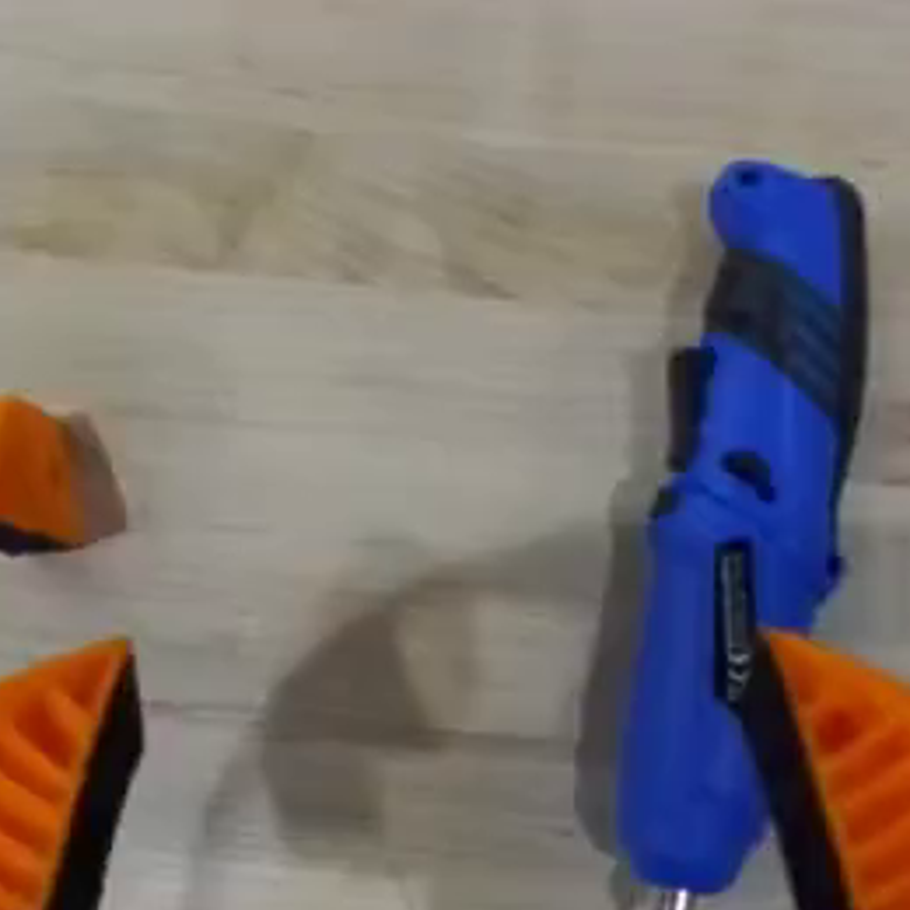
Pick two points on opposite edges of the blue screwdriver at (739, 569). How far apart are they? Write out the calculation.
Actual size ≈ 20.2 cm
Endpoints: (700, 894), (789, 171)
Size in the image = √((789 - 700)² + (894 - 171)²) = 728 px
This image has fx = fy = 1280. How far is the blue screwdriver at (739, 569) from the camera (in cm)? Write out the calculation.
Depth = focal length · actual size / size in the image = 1280 · 20.2 / 728 = 35.5 cm
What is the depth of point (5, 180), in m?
0.392
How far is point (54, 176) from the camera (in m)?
0.392
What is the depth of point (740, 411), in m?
0.353
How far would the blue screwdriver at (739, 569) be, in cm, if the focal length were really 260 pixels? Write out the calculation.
Depth = focal length · actual size / size in the image = 260 · 20.2 / 728 = 7.2 cm
